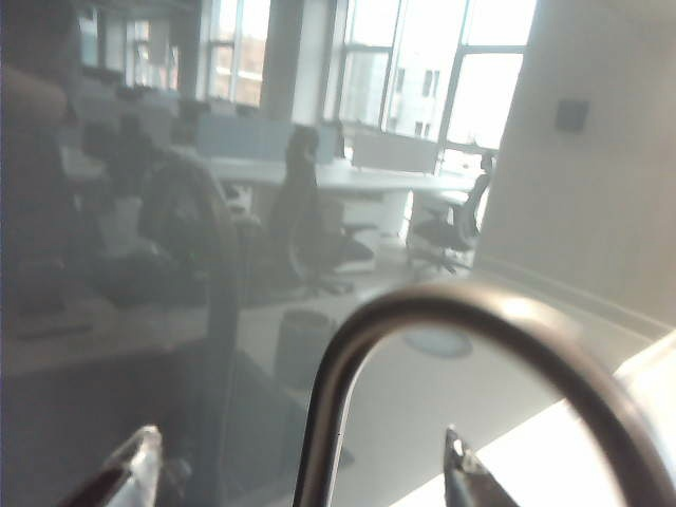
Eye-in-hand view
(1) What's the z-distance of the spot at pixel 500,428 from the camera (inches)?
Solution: 26.9 in
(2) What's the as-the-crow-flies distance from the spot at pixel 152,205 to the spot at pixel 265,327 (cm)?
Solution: 12.1 cm
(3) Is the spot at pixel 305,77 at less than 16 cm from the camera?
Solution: no
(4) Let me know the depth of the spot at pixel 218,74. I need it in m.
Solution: 0.247 m
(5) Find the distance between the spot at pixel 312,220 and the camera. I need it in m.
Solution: 0.326 m
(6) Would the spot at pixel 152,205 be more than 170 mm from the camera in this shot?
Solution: yes
